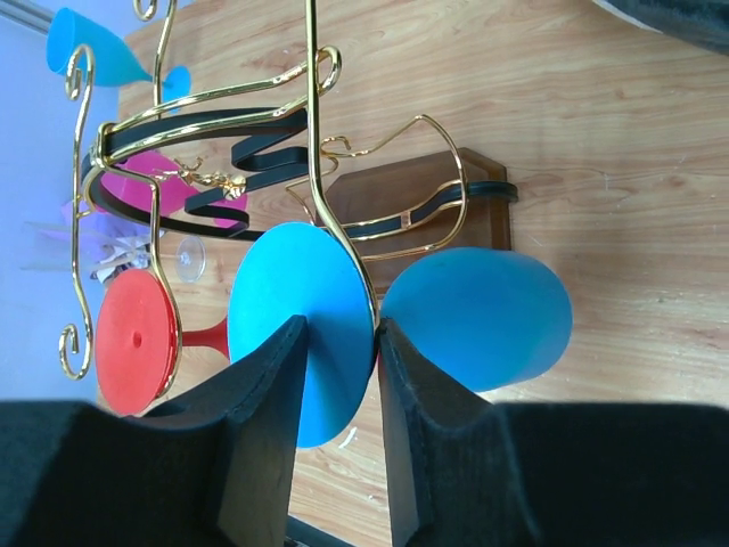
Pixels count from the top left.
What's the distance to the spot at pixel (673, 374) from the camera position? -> Around 13 inches.
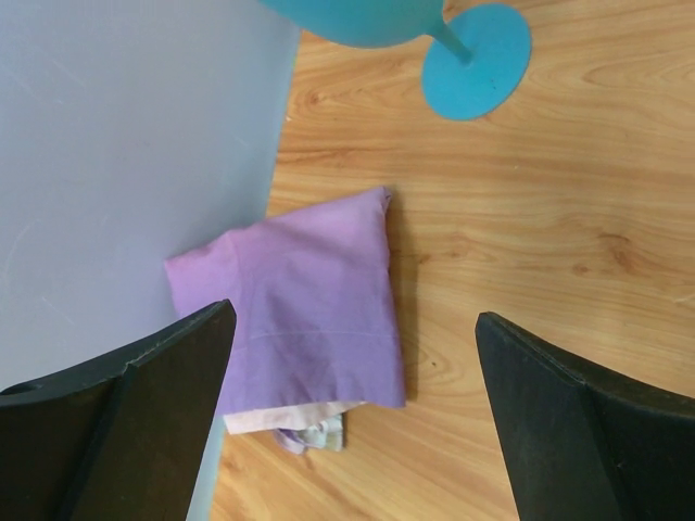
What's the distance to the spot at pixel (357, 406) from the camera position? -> Around 12 inches.
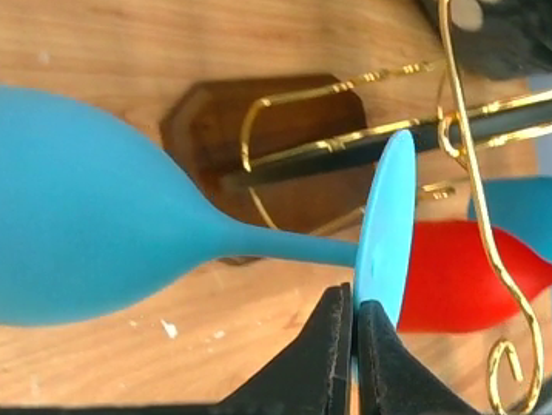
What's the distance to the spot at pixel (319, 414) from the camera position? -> Around 3 inches.
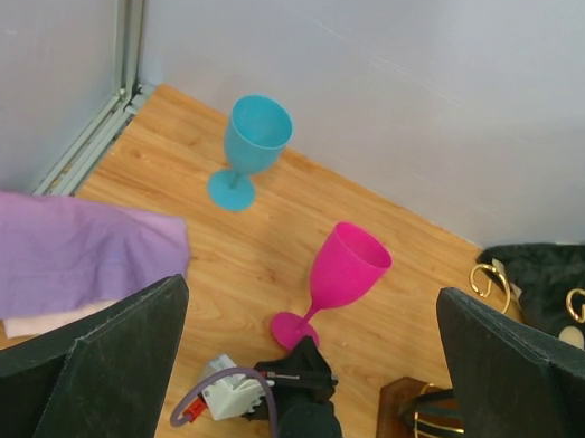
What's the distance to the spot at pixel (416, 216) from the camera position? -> Around 32 inches.
